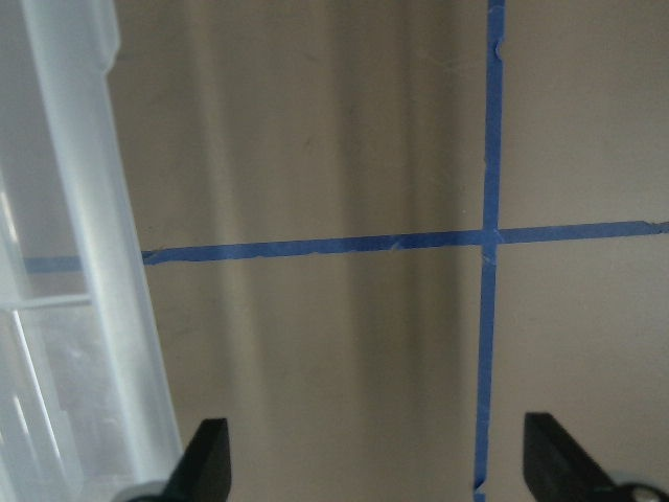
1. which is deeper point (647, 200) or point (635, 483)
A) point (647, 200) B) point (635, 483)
B) point (635, 483)
